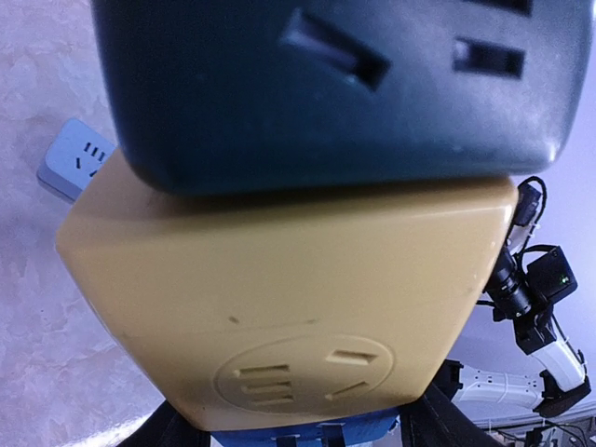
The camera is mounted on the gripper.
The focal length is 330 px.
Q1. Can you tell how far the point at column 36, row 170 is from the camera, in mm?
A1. 175 mm.

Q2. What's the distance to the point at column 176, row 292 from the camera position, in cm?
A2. 4.0 cm.

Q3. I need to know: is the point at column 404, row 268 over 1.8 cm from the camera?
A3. Yes.

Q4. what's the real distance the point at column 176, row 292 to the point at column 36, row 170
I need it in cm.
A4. 21.8 cm.

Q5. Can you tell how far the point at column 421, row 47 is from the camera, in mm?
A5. 29 mm.

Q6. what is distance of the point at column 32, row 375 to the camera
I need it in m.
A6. 0.144 m.

